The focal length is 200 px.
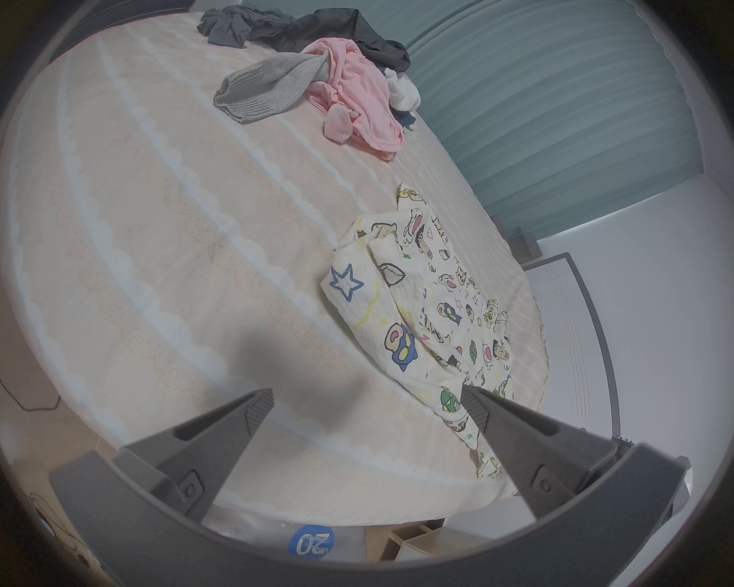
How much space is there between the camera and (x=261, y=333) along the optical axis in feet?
0.412

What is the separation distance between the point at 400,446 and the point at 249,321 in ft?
0.623

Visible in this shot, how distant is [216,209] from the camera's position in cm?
12.2

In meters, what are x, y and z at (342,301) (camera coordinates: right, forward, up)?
(-0.018, 0.143, -0.006)

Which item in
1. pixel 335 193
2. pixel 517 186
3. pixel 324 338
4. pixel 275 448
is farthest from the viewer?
pixel 517 186

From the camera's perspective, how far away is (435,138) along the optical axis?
860 millimetres

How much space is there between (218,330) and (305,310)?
6.5 cm

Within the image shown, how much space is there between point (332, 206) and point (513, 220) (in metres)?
1.816

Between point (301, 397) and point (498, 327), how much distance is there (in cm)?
52.6

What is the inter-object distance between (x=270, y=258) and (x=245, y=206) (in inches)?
2.00

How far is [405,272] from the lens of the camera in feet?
0.514

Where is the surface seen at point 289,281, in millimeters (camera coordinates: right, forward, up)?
(-61, 151, 10)

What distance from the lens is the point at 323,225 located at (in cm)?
19.1

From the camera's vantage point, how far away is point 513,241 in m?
1.406

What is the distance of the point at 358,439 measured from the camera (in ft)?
0.485

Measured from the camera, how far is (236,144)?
0.143 m

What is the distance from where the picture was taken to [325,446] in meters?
0.129

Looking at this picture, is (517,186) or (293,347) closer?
(293,347)

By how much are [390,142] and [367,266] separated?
29.9cm

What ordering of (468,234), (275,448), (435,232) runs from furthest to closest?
(468,234)
(435,232)
(275,448)

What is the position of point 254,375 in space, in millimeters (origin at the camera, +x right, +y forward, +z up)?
(-74, 114, -53)

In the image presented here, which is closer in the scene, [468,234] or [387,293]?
[387,293]

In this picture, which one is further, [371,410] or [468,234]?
[468,234]
